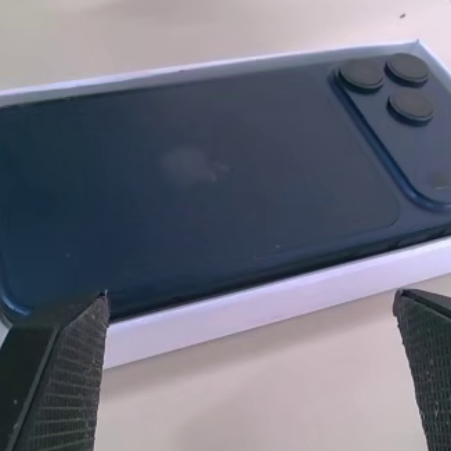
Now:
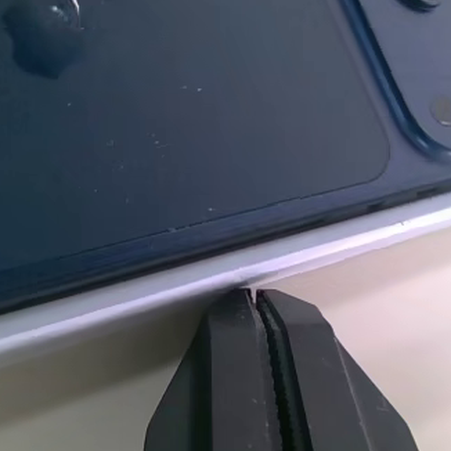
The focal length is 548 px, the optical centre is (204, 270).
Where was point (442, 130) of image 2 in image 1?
moved
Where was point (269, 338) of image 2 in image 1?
on the gripper
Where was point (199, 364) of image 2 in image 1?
on the gripper
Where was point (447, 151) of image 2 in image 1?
moved
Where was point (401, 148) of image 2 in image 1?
moved
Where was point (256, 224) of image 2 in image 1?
moved
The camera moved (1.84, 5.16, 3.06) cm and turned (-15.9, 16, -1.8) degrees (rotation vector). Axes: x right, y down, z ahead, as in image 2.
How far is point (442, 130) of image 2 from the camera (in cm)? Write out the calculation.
Match in image 1: it moved, so can't triangulate
Depth by eye ≈ 10.7 cm
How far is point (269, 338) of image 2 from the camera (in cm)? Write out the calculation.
Match in image 1: it moves with the camera, so can't triangulate
Depth by eye ≈ 8.2 cm
